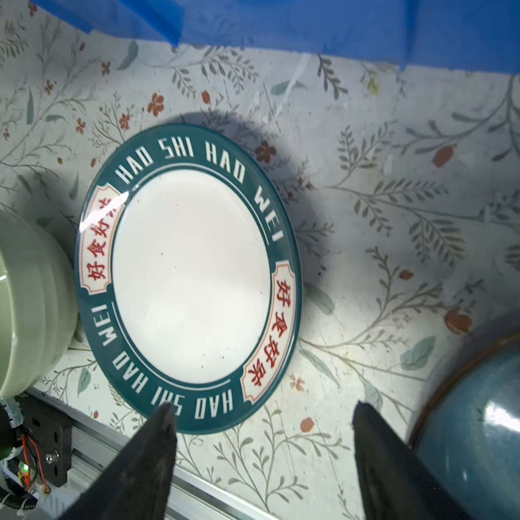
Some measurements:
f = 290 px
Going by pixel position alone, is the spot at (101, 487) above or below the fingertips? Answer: Below
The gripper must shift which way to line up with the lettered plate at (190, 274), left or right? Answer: Left
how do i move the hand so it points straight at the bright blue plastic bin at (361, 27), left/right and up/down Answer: Right by 4.5cm, then up by 11.4cm
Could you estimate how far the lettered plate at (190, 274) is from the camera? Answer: Approximately 21.3cm
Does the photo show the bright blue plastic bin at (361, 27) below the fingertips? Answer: No
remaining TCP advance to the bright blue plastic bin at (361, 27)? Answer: Approximately 9.9cm
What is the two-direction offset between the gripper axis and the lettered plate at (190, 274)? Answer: Left by 5.4cm, then down by 2.1cm
